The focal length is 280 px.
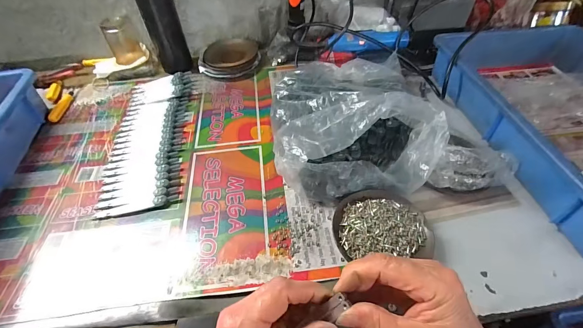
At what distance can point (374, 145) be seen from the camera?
0.437m

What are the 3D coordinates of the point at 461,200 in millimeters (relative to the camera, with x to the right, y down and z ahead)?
(232, 50, 383)

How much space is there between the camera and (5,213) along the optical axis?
0.383 meters

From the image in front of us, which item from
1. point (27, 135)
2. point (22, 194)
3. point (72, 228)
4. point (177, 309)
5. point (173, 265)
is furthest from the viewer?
point (27, 135)

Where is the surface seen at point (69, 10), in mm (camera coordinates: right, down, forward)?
(-443, -308, 562)

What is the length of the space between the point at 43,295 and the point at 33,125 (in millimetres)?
312

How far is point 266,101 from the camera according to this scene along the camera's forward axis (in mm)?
539

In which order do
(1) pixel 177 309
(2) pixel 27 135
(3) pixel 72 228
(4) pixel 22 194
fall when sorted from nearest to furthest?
1. (1) pixel 177 309
2. (3) pixel 72 228
3. (4) pixel 22 194
4. (2) pixel 27 135

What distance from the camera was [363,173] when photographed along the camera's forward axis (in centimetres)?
37.0

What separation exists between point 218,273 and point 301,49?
19.34 inches

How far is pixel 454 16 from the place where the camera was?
2.015 feet

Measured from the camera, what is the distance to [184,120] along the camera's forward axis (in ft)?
1.642

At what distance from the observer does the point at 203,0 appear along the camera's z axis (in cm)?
58.4

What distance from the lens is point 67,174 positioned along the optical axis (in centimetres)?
42.7

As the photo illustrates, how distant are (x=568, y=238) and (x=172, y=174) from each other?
0.520 metres

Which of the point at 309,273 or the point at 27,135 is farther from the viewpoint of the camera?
the point at 27,135

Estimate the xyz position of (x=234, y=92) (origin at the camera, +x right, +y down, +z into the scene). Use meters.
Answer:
(-0.112, -0.141, 0.559)

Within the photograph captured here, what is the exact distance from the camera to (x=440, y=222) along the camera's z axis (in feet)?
1.189

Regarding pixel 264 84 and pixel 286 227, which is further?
pixel 264 84

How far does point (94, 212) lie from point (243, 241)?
0.210 meters

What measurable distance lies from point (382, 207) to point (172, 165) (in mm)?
308

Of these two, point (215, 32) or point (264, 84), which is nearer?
point (264, 84)

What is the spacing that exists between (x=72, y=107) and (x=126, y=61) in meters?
0.148
